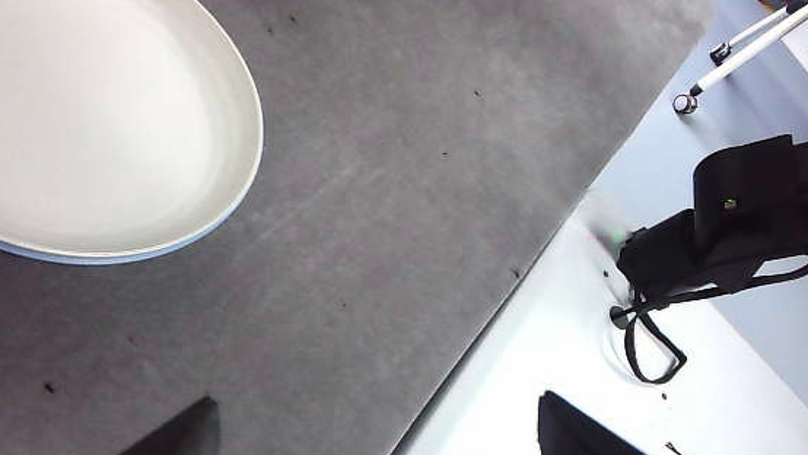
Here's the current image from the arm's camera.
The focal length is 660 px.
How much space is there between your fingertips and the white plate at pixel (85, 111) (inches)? Around 12.3 inches.
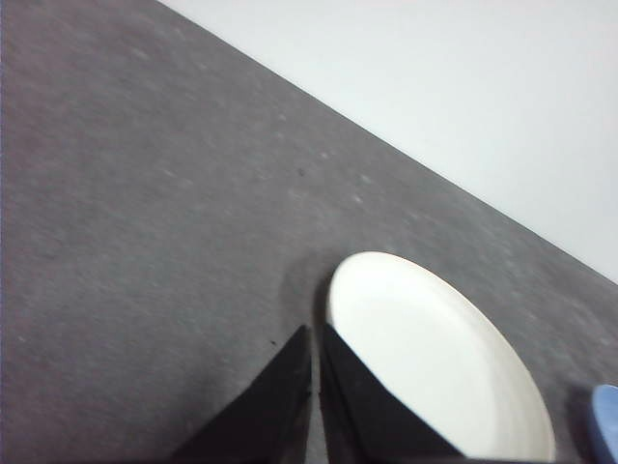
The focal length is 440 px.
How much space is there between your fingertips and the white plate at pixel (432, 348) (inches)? Around 10.8 inches.
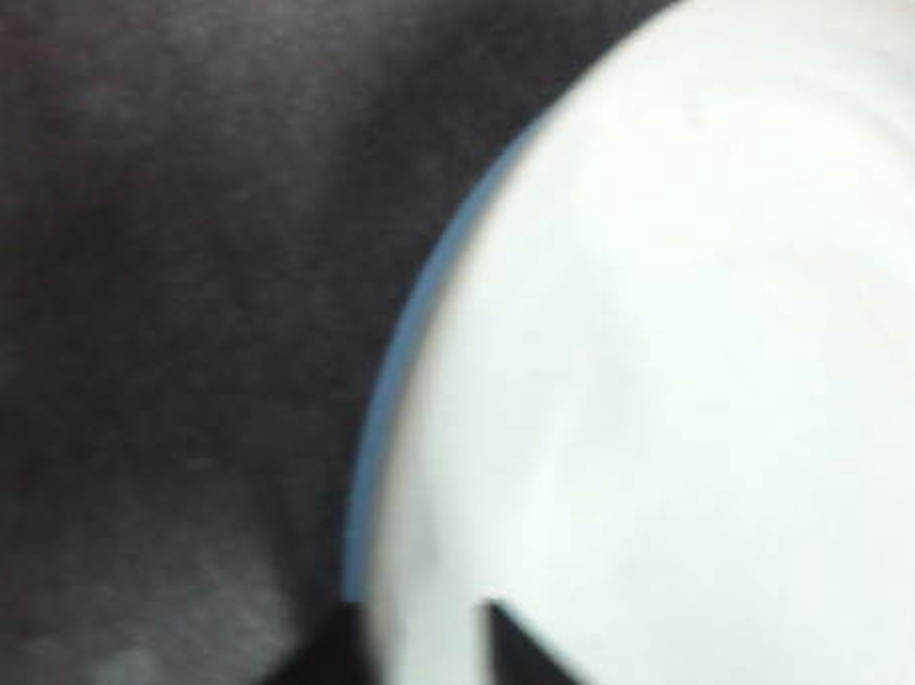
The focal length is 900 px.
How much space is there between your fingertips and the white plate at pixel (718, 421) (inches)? Around 3.0 inches.
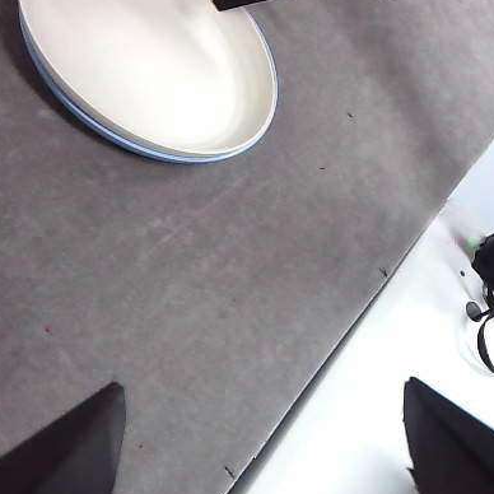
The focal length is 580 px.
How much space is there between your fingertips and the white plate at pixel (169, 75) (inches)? Around 15.0 inches.
